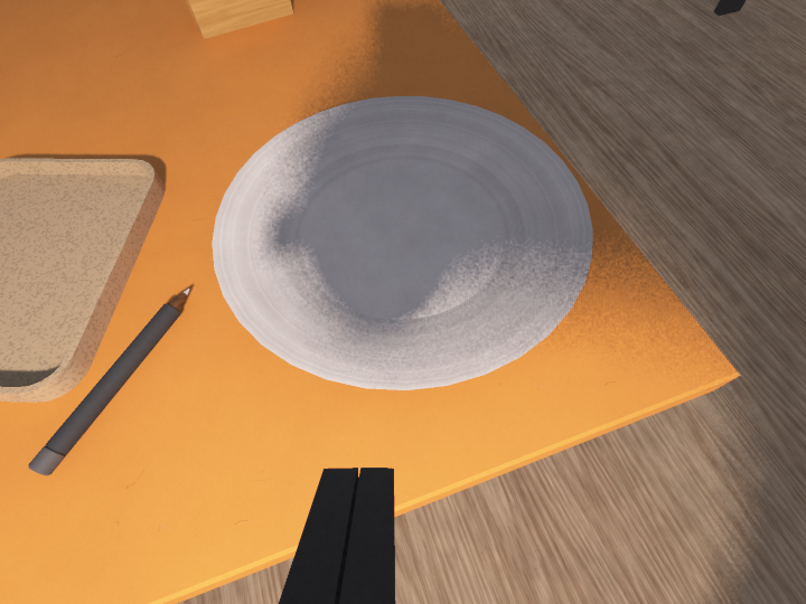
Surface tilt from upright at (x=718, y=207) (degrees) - 90 deg
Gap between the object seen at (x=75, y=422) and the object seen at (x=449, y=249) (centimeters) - 2.8 centimetres
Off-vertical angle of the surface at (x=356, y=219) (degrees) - 90 deg
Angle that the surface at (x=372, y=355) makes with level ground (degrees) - 24 deg
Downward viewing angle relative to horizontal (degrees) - 59 deg
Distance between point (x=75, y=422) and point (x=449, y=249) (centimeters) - 22.8 centimetres
